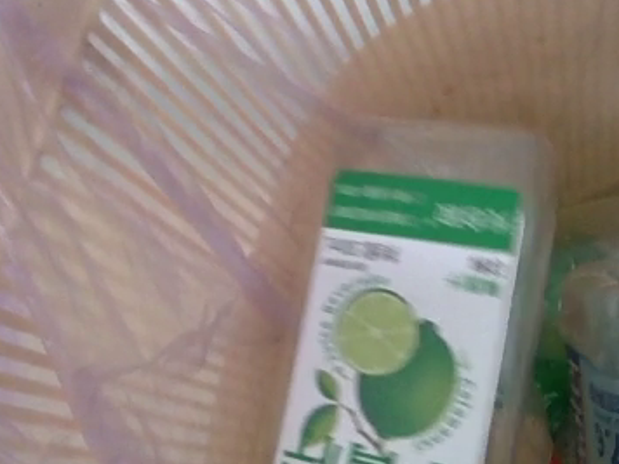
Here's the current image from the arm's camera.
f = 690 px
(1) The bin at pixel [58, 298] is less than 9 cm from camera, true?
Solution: No
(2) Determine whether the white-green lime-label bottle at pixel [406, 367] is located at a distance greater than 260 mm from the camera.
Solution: No
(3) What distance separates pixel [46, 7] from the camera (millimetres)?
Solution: That's 130 mm.
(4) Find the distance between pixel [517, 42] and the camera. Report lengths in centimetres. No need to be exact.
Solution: Estimated at 22 cm.
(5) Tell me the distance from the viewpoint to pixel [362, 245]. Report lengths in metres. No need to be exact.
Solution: That's 0.19 m.
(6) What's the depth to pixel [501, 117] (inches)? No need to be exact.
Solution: 9 in or so.
